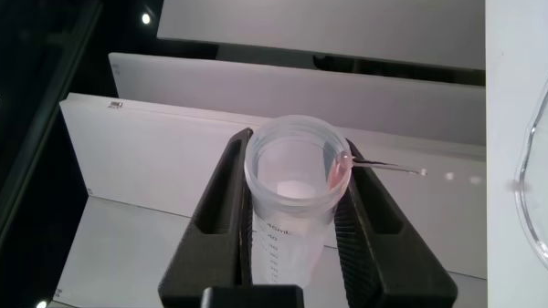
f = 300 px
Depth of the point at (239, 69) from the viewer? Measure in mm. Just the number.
1071
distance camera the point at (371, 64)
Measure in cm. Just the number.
143
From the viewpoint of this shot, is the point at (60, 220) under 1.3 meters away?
No
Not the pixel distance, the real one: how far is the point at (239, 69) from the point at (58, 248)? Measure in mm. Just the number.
2135
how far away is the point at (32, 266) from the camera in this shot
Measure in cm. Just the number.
218
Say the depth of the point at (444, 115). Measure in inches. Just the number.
39
